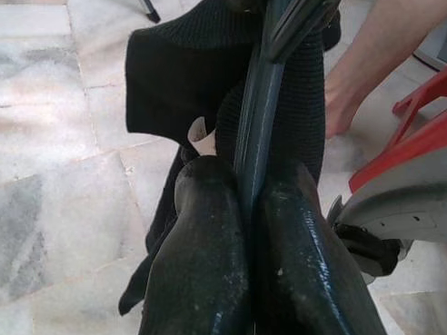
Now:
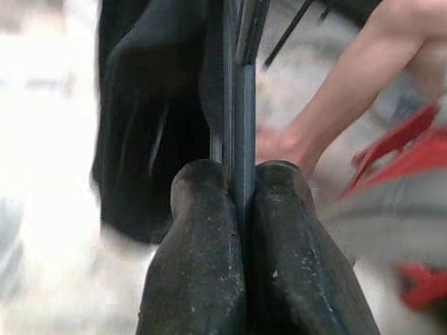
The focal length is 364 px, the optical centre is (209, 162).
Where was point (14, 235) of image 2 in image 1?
[33, 224]
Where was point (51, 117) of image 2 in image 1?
[58, 91]
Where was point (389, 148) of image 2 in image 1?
[440, 91]
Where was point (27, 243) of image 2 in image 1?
[48, 231]
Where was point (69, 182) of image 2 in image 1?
[85, 161]
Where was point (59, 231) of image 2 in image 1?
[80, 215]
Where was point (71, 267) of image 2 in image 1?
[96, 252]
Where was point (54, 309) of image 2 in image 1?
[83, 297]
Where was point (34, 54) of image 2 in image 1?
[33, 23]
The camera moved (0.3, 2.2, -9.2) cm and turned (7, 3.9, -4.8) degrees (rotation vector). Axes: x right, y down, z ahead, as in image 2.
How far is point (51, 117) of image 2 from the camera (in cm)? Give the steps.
In image 1: (58, 91)
Lens distortion: small
Without the rotation = (58, 91) rotated by (-7, -3.9, 4.8) degrees = (36, 121)
Parallax in x = 36 - 51 = -15 px
Pixels from centre = 36 - 209 = -173 px
Depth = (focal length * move right - pixels from centre * move ahead) / parallax = (364 * 0.3 - (-173) * (-9.2)) / (-15) = (109.2 - 1591.6) / (-15) = -1482.4 / (-15) = 98.8 cm
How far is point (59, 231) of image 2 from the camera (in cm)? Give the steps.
In image 1: (80, 215)
Lens distortion: small
Without the rotation = (80, 215) rotated by (-7, -3.9, 4.8) degrees = (42, 251)
Parallax in y = 251 - 231 = 20 px
Pixels from centre = 251 - 162 = 89 px
Depth = (focal length * move down - pixels from centre * move ahead) / parallax = (364 * 2.2 - 89 * (-9.2)) / 20 = (800.8 - (-818.8)) / 20 = 1619.6 / 20 = 81.0 cm
